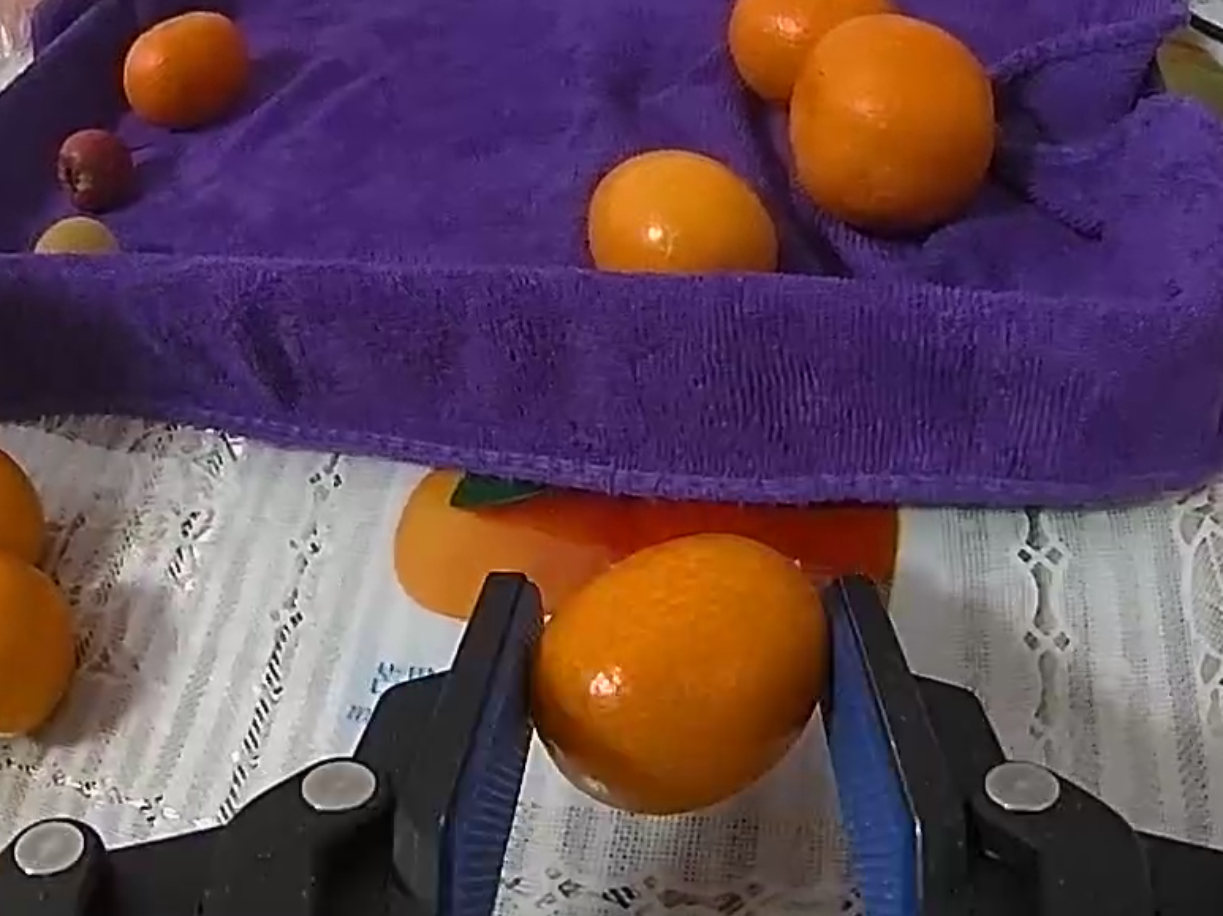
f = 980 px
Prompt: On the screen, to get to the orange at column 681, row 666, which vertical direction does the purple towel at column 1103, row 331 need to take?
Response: down

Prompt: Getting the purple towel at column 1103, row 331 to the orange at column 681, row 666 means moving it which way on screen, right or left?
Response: left

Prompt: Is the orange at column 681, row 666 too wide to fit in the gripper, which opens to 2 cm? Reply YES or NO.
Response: YES

